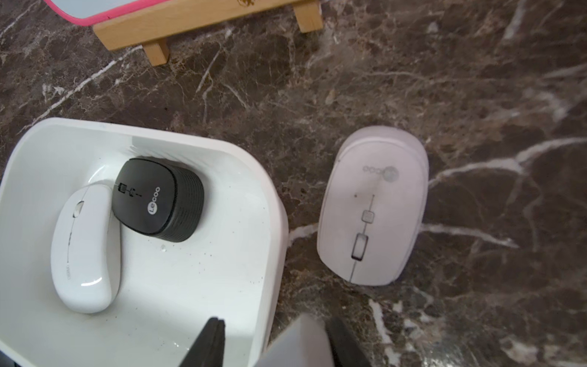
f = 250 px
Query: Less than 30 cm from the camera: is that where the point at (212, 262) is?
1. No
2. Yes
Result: 2
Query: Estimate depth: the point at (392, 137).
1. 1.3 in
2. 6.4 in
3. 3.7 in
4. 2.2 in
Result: 2
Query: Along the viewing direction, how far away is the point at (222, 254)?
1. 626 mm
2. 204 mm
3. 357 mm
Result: 2
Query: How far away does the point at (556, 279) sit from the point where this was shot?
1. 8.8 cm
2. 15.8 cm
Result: 2
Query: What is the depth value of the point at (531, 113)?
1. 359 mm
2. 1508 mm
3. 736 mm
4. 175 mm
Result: 4
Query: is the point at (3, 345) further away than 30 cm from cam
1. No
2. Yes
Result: 1
